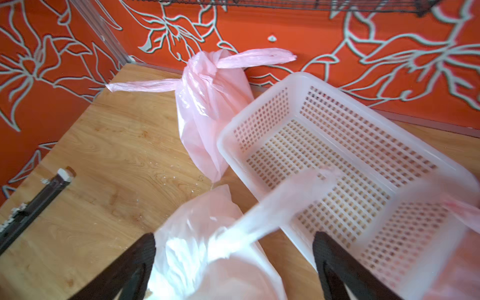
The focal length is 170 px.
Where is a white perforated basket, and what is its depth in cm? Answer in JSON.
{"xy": [304, 126], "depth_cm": 43.8}
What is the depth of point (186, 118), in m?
0.343
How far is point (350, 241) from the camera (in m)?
0.317
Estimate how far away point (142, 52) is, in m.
0.652
